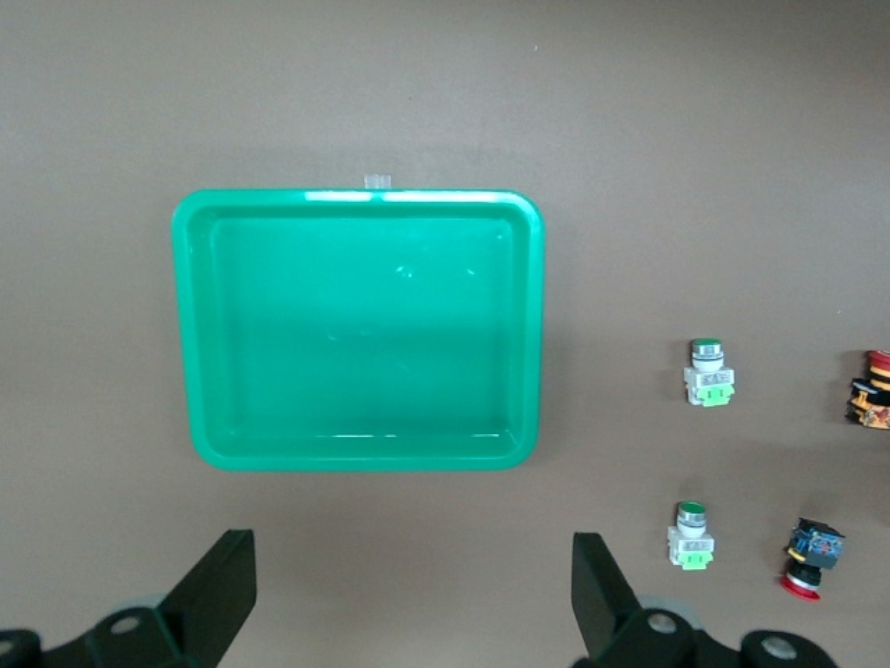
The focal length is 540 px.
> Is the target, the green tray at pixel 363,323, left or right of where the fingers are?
left
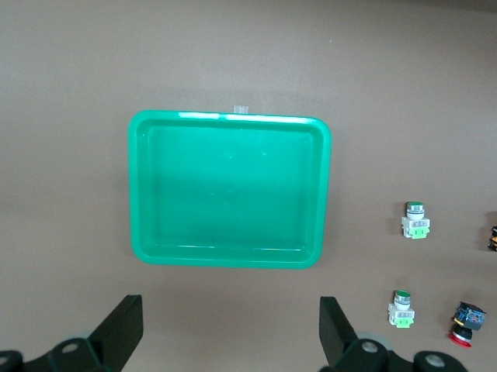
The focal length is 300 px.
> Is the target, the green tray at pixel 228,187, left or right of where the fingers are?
left
